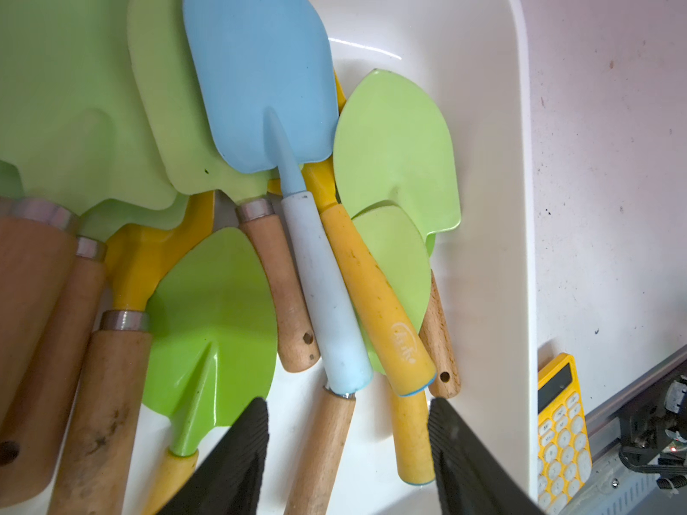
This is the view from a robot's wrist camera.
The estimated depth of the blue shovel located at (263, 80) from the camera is 13.4cm.
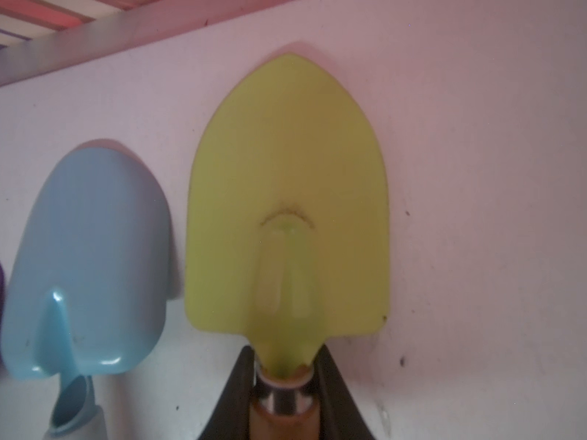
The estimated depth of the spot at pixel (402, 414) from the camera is 9.4cm.
